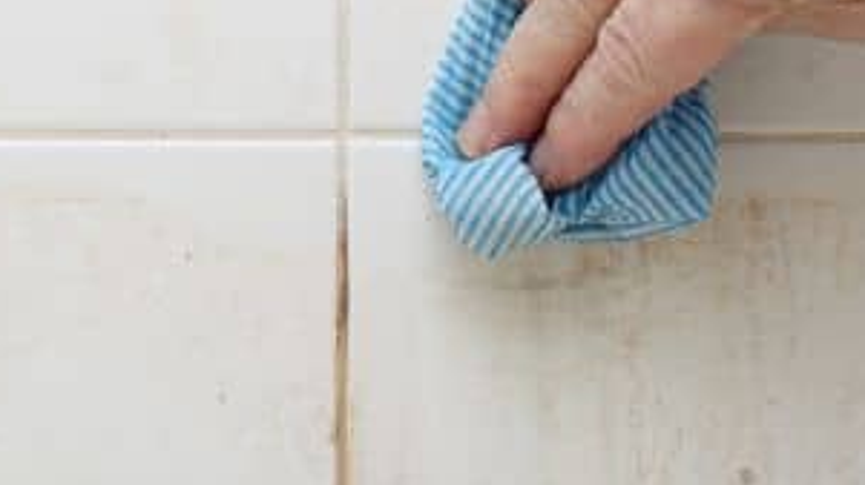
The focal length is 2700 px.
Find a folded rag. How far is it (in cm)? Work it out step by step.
Location: (504, 173)
Endpoints: (432, 90), (702, 219)
Apparent size = √((702 - 432)² + (219 - 90)²) = 299 px
Real size ≈ 7.7 cm
Distance from the camera = focal length × real size / apparent size = 2700 × 7.7 / 299 = 69.5 cm
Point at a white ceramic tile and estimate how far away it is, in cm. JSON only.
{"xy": [56, 420], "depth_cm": 72.1}
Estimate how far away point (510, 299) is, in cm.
72.1
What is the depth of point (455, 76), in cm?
70.5
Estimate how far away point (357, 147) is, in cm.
71.9
